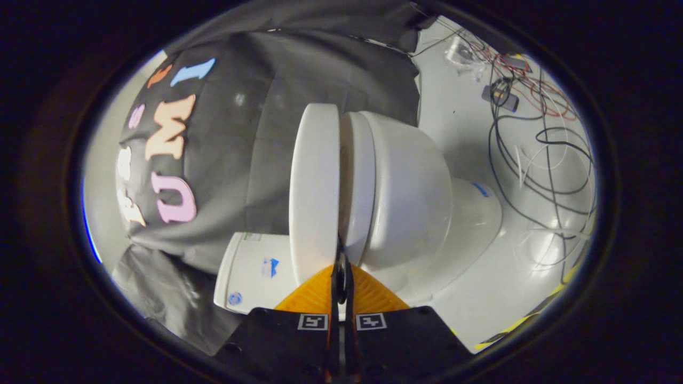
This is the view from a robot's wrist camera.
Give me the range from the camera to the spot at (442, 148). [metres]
I'd estimate 0.509 m.
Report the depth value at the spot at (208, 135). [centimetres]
54.3 cm from the camera.
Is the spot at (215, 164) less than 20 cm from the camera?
No
